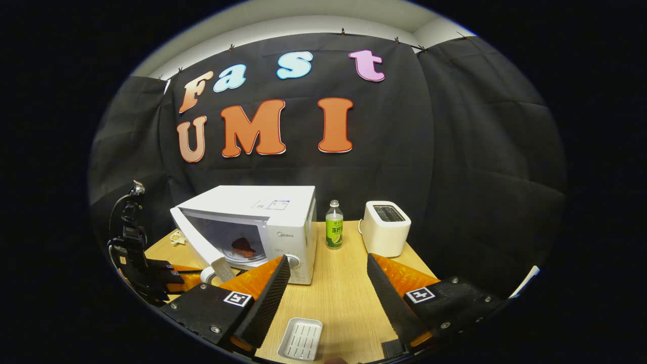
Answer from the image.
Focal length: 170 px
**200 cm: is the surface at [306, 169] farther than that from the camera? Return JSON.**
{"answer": false}

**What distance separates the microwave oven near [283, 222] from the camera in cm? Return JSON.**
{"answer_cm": 31.1}

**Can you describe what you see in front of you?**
You are facing a light wooden table holding an open white microwave, a bottle with a green label, a smaller white appliance that looks like a toaster, and a small white slotted tray. Behind it hangs a black curtain with colourful letters spelling "Fast UMI". Your black and orange gripper fingers reach in from the bottom of the view.

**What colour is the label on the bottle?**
The label on the bottle is green.

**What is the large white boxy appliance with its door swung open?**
It is a microwave oven.

